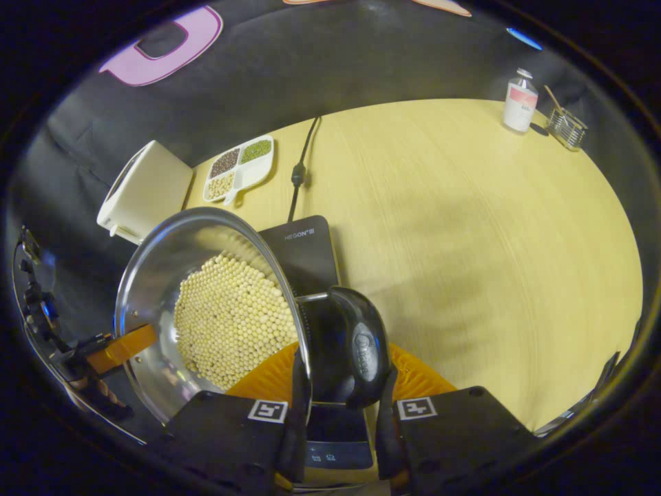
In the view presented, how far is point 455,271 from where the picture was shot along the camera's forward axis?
217mm

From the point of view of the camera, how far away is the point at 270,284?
19.7 centimetres

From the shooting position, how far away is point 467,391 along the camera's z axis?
0.191 ft

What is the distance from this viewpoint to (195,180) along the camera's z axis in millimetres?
419

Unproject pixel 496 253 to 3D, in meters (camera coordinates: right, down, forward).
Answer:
(0.198, 0.006, 0.209)

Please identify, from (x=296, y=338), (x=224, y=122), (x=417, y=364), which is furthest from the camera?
(x=224, y=122)

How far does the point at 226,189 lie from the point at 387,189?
0.266m

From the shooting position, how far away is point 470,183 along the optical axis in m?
0.254

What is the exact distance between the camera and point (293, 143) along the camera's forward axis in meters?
0.378

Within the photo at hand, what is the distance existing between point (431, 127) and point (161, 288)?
51.1 cm

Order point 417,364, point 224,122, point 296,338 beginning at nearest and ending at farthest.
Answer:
1. point 417,364
2. point 296,338
3. point 224,122

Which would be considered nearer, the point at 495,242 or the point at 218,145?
the point at 495,242

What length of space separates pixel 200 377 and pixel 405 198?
1.177 feet

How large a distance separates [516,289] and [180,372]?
1.379 ft

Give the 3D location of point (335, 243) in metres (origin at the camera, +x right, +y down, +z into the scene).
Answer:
(0.006, -0.006, 0.271)

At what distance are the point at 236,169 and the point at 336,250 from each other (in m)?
0.267

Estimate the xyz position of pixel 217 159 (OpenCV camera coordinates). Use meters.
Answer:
(-0.246, -0.219, 0.400)

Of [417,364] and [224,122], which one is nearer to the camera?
[417,364]

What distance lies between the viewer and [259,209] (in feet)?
1.062

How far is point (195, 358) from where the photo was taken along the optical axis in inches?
7.49

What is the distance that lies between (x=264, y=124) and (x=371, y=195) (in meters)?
0.321

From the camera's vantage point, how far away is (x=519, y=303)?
6.98 inches
